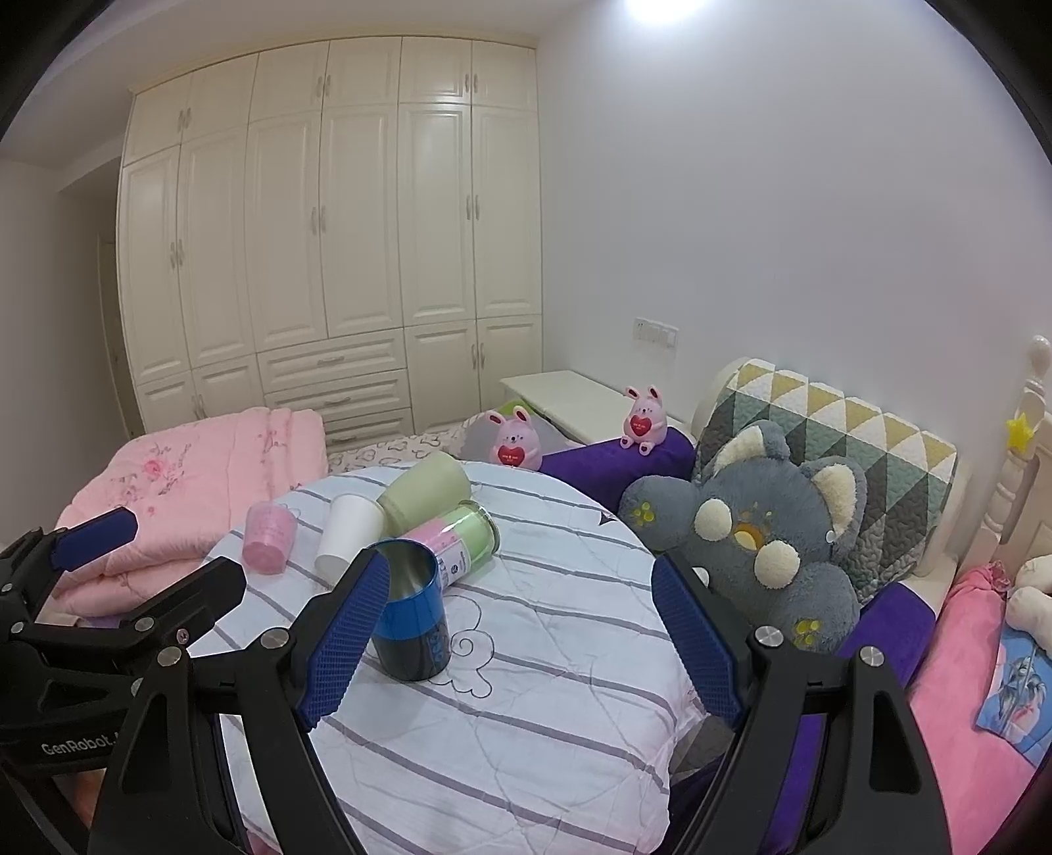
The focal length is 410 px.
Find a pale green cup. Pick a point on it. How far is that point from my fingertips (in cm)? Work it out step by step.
Where the fingertips would meet: at (521, 563), depth ≈ 12.9 cm
Pale green cup: at (425, 492), depth ≈ 46.4 cm
Ahead = object depth - fingertip depth = 46.4 - 12.9 = 33.5 cm
Right of the fingertips ≈ -10.9 cm
Down from the fingertips ≈ 1.1 cm
Distance = √(ahead² + right² + down²) = √(33.5² + (-10.9)² + 1.1²) = 35.2 cm
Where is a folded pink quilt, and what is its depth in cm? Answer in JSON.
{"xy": [185, 487], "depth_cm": 85.4}
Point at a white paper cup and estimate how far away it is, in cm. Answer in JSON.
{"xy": [347, 535], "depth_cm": 39.2}
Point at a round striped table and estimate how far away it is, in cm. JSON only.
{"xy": [526, 658], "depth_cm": 31.4}
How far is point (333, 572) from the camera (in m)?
0.381
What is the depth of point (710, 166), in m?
0.962
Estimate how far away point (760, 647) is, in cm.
7.3
